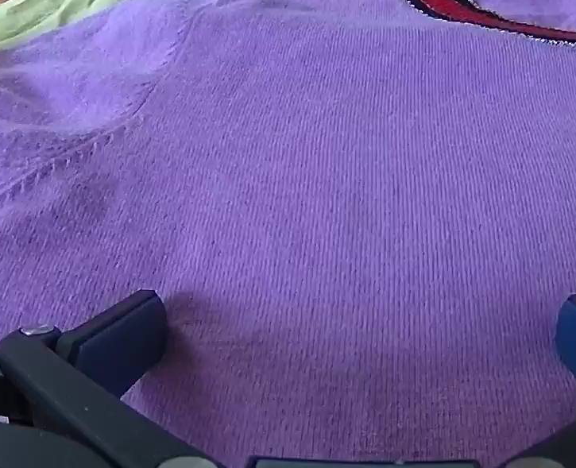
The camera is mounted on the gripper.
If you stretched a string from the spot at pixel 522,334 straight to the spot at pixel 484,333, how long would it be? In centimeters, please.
~1 centimeter
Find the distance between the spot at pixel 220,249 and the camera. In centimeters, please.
~16 centimeters
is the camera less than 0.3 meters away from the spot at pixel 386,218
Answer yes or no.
yes
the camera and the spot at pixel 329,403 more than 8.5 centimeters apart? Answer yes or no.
yes
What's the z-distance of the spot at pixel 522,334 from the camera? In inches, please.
~5 inches
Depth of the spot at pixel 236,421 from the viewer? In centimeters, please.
~13 centimeters
